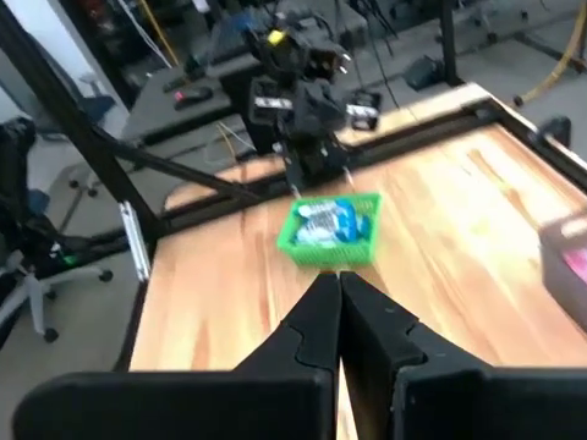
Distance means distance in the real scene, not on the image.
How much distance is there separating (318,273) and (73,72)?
3.478 meters

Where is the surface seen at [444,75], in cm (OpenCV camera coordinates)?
(104.5, -100.2, 270.0)

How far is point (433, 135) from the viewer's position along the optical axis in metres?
0.779

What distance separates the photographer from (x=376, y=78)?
3058 mm

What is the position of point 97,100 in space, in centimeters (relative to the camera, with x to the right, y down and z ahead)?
(-155.9, -94.8, 317.4)

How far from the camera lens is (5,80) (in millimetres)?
2847

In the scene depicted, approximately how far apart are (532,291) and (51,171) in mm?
3526

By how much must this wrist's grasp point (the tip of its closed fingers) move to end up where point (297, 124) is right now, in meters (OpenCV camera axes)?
(-0.008, -0.144, 0.412)

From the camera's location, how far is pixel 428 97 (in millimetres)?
2619

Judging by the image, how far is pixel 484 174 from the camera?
66.3 cm

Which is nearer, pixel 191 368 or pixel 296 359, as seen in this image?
pixel 296 359

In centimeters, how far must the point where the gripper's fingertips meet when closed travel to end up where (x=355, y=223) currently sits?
51.7

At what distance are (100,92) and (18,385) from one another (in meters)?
2.413

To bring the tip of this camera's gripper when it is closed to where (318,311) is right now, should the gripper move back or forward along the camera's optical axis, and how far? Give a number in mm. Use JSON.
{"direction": "back", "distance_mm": 29}

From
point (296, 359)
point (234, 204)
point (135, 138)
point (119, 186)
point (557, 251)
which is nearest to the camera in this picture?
point (296, 359)

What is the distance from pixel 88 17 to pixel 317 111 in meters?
3.613

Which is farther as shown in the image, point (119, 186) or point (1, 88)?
point (1, 88)

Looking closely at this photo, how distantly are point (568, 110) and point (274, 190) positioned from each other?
6.722 ft

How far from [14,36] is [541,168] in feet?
2.725

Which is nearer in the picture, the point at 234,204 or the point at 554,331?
the point at 554,331

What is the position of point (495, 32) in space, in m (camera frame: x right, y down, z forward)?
(1.588, -1.473, 3.037)

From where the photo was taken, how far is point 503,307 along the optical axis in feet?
1.564

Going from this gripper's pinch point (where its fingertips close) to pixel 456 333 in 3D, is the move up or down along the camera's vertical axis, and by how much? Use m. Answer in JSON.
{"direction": "down", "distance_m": 0.119}

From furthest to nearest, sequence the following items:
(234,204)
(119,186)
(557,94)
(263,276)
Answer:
1. (557,94)
2. (234,204)
3. (119,186)
4. (263,276)

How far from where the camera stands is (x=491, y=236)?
0.561m

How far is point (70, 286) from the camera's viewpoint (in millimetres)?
2286

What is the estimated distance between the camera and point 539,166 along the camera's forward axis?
63.3cm
